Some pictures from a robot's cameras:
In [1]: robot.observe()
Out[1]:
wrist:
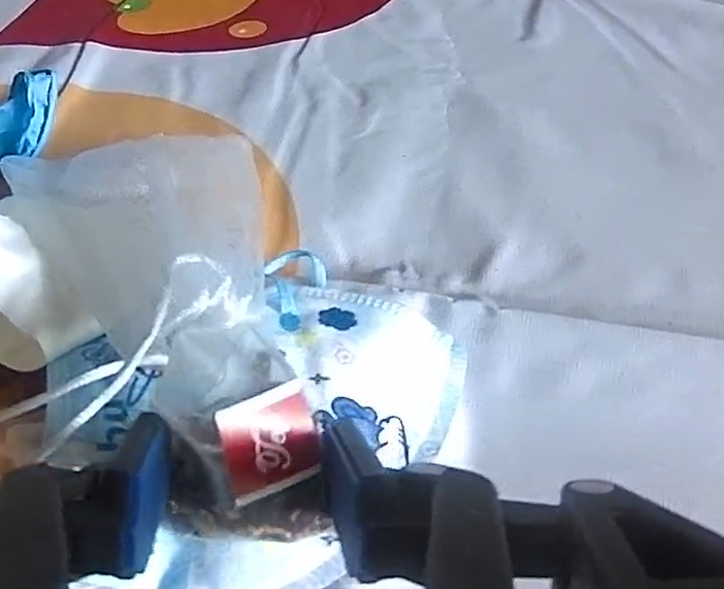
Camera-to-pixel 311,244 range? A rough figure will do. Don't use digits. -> twenty-six centimetres
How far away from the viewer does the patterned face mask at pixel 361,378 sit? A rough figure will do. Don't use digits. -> nineteen centimetres
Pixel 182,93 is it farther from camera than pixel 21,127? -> yep
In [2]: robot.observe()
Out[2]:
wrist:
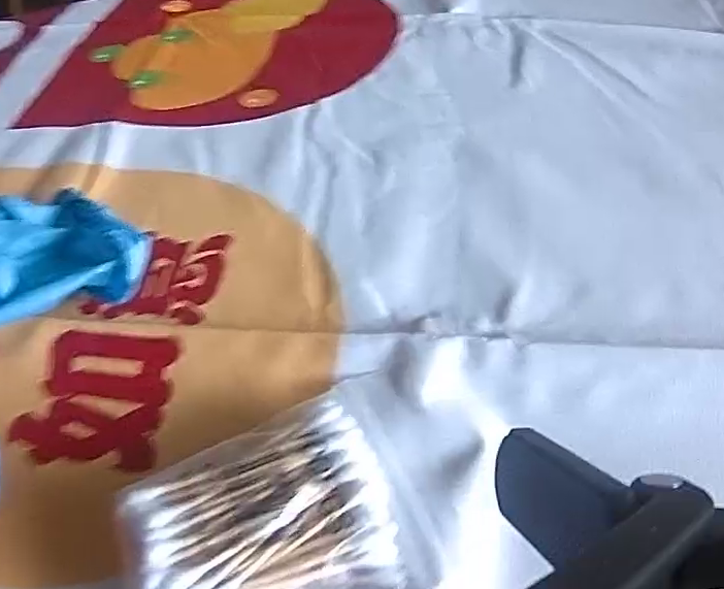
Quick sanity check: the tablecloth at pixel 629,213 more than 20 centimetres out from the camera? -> yep
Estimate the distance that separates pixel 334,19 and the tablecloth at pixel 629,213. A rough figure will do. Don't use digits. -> twenty-five centimetres
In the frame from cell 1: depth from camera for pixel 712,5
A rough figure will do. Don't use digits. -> forty-one centimetres
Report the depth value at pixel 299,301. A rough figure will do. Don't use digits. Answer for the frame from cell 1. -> twenty-one centimetres
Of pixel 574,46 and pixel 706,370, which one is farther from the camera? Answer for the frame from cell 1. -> pixel 574,46
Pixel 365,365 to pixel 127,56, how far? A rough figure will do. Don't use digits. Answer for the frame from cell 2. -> thirty centimetres
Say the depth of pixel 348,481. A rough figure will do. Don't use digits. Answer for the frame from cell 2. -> twenty-one centimetres
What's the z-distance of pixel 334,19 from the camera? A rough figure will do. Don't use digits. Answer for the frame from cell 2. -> forty-seven centimetres
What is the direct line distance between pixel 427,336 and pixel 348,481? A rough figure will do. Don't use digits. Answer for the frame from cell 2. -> seven centimetres
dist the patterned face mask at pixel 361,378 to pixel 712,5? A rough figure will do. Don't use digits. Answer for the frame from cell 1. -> thirty-six centimetres
